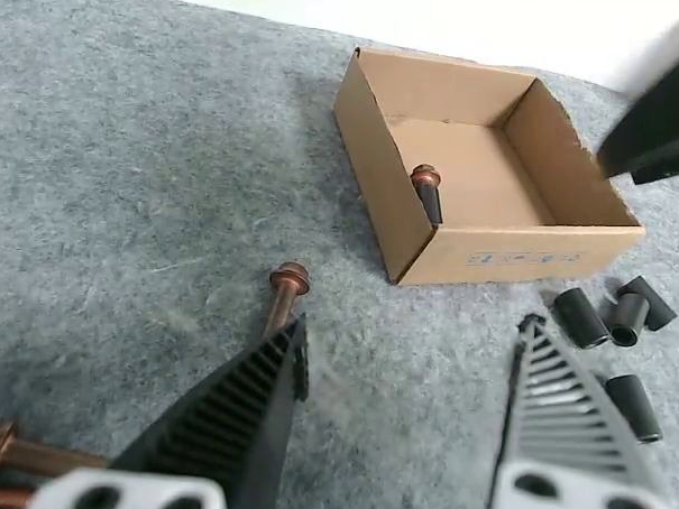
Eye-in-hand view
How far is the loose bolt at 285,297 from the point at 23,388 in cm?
11.2 centimeters.
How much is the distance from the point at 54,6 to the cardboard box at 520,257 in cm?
33.5 centimeters.
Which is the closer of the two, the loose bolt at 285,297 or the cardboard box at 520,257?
The loose bolt.
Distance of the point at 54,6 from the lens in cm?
33.1 centimeters.
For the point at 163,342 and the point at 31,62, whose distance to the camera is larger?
The point at 31,62.
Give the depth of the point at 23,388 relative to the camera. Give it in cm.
19.6 centimeters.
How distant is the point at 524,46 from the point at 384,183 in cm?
27.9 centimeters.
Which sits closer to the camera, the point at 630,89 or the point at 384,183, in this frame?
The point at 384,183.
